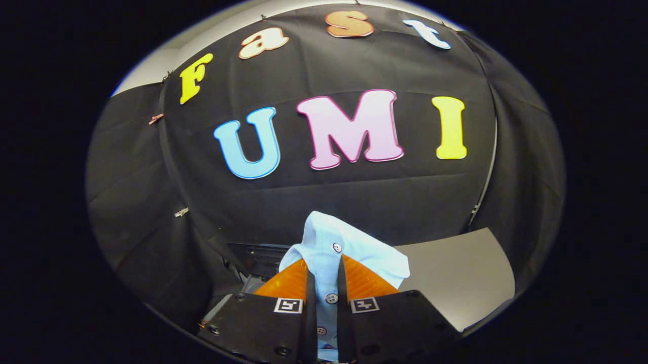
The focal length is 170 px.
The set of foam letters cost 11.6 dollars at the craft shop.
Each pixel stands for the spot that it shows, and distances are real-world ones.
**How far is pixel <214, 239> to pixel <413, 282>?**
Around 119.4 centimetres

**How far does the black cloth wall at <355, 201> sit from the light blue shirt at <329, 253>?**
Around 57.1 centimetres

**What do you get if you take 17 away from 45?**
28

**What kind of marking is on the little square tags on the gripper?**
A black-and-white blocky code pattern

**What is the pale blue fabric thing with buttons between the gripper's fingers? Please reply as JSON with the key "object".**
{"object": "shirt"}

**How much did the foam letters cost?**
The foam letters cost 11.6 dollars.

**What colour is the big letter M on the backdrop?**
Pink

